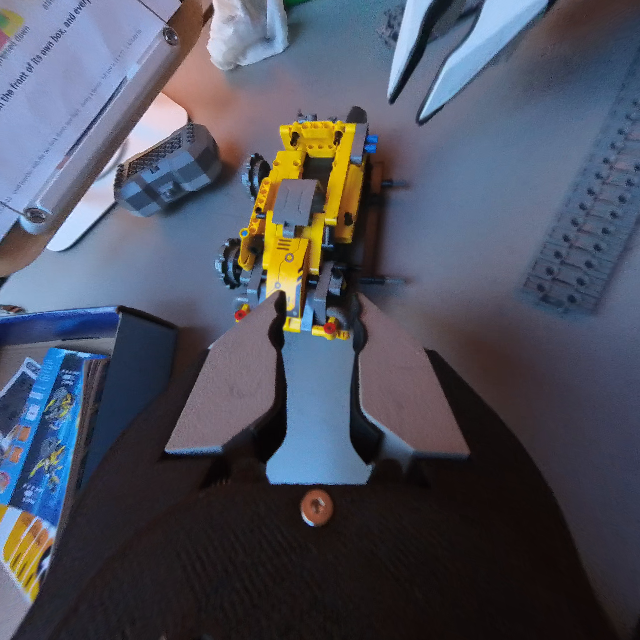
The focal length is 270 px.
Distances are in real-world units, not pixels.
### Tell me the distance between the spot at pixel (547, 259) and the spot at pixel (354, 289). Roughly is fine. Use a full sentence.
The Euclidean distance from the spot at pixel (547, 259) to the spot at pixel (354, 289) measures 12 centimetres.

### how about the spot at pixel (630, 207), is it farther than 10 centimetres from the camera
Yes

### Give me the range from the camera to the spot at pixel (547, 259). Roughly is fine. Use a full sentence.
From the viewpoint of this photo, the spot at pixel (547, 259) is 17 centimetres away.

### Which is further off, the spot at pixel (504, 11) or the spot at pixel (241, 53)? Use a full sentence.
In this photo, of the spot at pixel (504, 11) and the spot at pixel (241, 53), the more distant one is the spot at pixel (241, 53).

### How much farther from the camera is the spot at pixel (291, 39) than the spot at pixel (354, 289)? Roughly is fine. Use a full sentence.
Relative to the spot at pixel (354, 289), the spot at pixel (291, 39) is further back by 10 centimetres.

